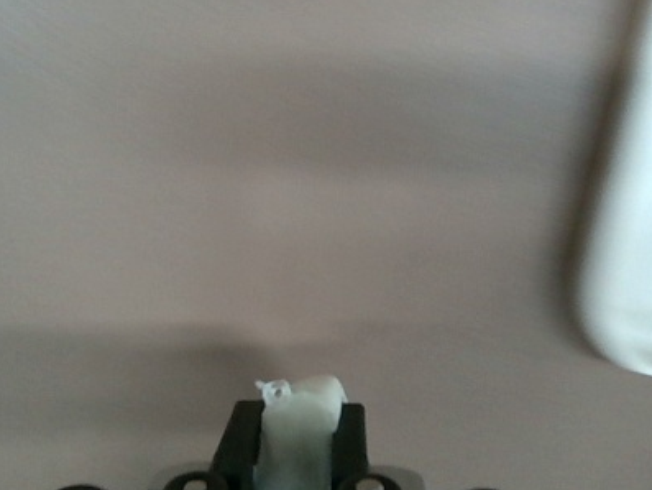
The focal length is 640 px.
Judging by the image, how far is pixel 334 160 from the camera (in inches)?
7.33

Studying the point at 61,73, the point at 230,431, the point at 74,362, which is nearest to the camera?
the point at 230,431

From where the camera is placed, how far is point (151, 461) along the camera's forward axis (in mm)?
201

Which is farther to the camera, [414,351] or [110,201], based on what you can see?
[414,351]

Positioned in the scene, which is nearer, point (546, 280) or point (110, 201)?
point (110, 201)

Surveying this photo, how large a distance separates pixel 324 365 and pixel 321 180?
5.9 cm

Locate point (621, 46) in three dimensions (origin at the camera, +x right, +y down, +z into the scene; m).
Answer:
(0.091, -0.061, 0.191)

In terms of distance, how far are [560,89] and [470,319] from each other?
0.078m

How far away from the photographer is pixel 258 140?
0.181 metres

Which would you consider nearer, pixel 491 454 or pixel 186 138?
pixel 186 138

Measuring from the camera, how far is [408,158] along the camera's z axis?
19.0 centimetres

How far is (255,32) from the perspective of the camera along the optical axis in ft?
0.568

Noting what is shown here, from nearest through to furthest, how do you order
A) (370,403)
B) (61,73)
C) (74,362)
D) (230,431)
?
1. (230,431)
2. (61,73)
3. (74,362)
4. (370,403)

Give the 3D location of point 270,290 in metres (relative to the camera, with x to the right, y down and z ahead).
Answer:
(-0.017, 0.014, 0.193)

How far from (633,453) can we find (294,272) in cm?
14.5

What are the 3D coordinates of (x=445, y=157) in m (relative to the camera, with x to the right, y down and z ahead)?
(0.036, -0.027, 0.191)

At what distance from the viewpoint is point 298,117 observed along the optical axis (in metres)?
0.181

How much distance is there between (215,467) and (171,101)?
0.320 ft

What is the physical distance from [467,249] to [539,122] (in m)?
0.045

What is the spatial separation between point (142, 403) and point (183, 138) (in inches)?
3.21

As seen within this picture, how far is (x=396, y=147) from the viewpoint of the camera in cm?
18.8

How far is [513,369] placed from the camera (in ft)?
0.705

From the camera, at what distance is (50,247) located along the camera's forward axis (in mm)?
179
